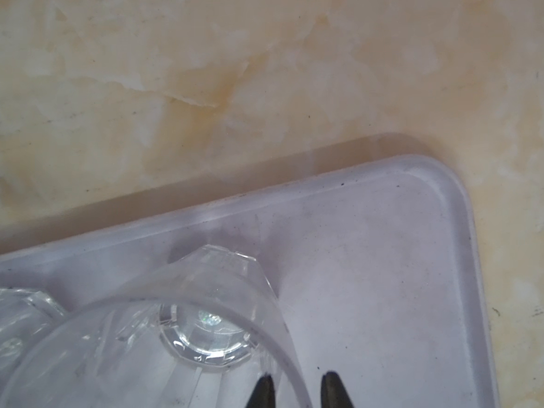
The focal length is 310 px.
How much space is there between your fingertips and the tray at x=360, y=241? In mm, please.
92
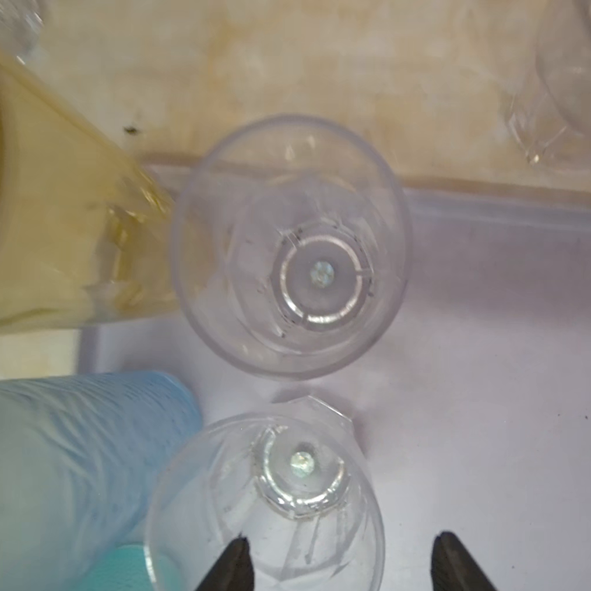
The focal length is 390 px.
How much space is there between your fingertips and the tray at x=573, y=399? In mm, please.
171
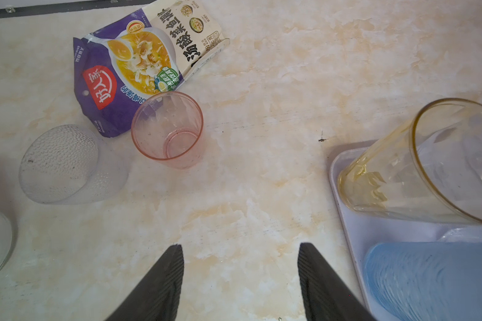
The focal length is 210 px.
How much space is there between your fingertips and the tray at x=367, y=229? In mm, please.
227
